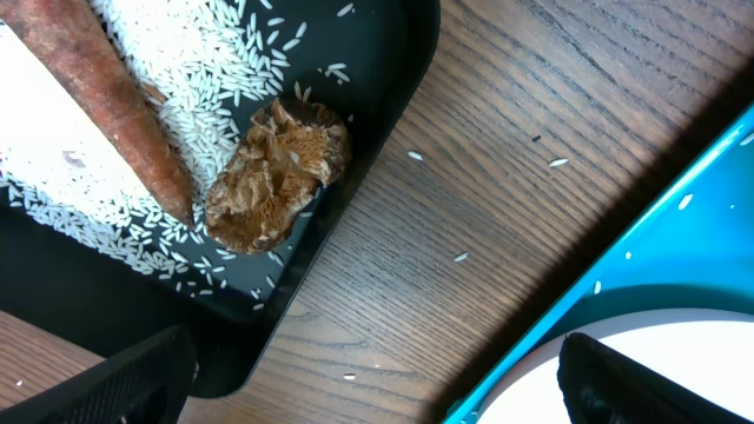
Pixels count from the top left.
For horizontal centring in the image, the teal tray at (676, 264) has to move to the left.
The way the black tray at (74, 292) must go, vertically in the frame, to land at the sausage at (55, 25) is up.
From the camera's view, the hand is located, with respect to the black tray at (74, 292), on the right.
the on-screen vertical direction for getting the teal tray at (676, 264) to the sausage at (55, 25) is up
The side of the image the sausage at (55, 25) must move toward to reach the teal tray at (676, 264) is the right.
